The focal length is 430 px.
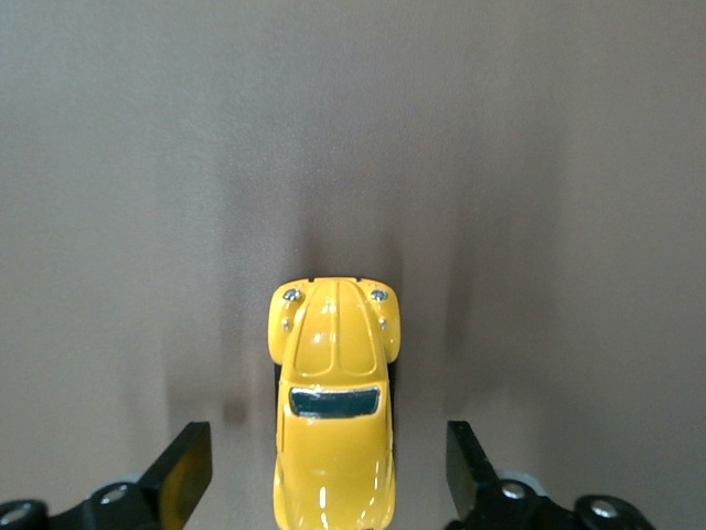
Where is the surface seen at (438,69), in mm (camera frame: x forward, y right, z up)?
(159, 31, 75)

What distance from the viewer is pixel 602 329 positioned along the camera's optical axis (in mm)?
174

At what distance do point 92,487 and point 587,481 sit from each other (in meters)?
0.204

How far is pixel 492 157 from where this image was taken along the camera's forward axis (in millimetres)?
164

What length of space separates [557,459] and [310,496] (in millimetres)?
108

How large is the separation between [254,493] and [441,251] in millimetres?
123

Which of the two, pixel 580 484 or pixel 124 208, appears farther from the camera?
pixel 580 484

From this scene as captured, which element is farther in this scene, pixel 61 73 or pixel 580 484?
pixel 580 484

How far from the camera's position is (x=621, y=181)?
0.549 feet

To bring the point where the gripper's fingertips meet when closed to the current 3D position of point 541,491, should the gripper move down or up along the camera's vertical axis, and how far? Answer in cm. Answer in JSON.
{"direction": "down", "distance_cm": 3.1}

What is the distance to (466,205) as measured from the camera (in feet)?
0.542

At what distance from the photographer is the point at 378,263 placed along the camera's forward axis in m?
0.166

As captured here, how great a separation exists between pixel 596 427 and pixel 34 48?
0.853 feet

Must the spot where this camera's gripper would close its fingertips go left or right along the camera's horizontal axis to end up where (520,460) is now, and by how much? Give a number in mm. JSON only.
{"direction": "right", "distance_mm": 79}

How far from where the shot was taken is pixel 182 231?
0.160m

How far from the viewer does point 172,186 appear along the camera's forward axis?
158 mm

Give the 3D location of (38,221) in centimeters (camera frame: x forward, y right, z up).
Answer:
(15.6, -11.7, 1.8)

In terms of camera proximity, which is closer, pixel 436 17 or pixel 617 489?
pixel 436 17

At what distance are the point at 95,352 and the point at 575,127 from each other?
204mm

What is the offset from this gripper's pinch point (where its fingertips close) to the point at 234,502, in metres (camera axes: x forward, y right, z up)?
(0.008, -0.039, -0.032)

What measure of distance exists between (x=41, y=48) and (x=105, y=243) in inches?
2.80

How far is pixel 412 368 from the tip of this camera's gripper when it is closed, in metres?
0.040

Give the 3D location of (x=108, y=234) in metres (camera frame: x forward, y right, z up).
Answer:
(0.158, -0.092, 0.013)

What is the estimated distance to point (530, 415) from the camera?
0.176 metres

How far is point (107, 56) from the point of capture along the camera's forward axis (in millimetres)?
152
